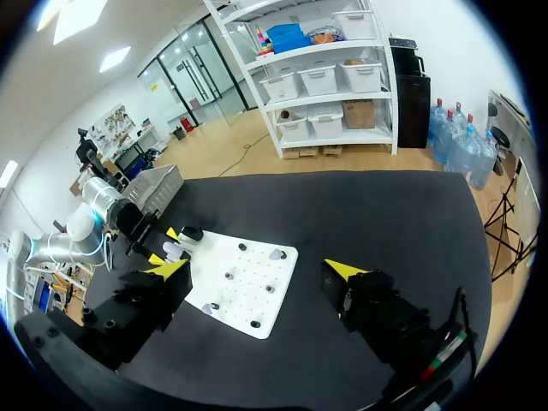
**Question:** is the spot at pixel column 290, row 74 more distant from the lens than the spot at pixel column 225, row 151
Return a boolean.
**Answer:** false

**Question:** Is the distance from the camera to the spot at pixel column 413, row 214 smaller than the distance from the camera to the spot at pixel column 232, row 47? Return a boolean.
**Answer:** true

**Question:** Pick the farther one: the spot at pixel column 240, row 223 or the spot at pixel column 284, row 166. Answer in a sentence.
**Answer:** The spot at pixel column 284, row 166 is deeper.

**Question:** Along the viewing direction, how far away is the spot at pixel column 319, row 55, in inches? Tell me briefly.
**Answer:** Estimated at 49.3 in.

